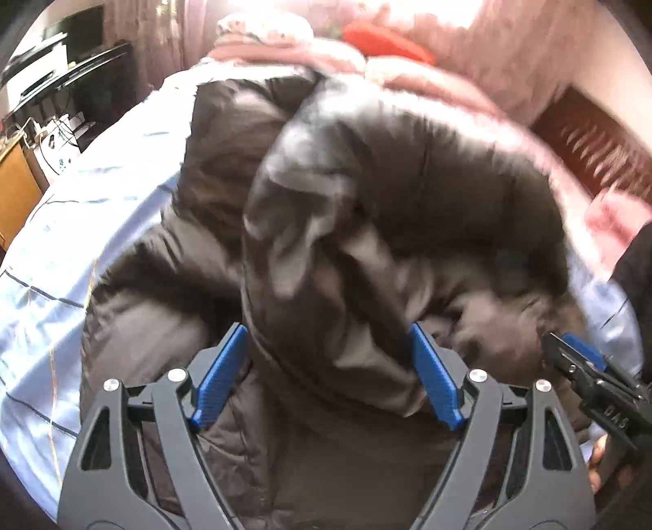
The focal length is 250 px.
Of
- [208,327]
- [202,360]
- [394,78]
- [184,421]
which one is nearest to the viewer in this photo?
[184,421]

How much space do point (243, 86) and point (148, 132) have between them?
36.0 cm

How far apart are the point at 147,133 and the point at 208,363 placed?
510 mm

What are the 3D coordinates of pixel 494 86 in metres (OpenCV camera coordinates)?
(0.974, -1.009, 0.933)

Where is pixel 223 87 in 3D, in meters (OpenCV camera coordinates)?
(-0.087, -0.146, 0.161)

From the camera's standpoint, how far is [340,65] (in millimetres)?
778

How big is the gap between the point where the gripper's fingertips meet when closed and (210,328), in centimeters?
9.6

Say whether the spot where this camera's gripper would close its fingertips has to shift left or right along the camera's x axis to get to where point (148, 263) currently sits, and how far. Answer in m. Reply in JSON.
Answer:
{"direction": "left", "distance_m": 0.147}

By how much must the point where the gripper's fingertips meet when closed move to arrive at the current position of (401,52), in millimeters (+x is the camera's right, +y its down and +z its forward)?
(361, -1027, 715)

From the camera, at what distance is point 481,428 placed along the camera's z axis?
42 millimetres

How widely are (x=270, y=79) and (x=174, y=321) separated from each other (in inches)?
8.06

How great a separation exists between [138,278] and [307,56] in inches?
40.06

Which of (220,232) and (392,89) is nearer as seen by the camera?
(220,232)

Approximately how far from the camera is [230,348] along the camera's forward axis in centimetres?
8.3

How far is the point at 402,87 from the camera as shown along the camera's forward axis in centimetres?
76.4

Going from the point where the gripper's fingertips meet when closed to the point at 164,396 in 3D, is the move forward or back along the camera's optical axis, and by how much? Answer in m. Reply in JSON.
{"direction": "back", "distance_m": 0.079}

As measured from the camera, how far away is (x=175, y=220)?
17.9 centimetres

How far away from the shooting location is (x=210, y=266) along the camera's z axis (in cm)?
16.4

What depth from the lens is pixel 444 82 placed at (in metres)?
0.813

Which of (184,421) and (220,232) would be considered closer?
(184,421)

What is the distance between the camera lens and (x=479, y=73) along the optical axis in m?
0.906

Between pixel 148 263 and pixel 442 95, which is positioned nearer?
pixel 148 263

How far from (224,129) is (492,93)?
158.8 centimetres

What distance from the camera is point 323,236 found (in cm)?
10.0

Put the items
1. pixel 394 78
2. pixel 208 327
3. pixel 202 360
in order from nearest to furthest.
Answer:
pixel 202 360, pixel 208 327, pixel 394 78

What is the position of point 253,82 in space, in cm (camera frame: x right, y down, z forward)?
(-6.1, -14.8, 16.3)
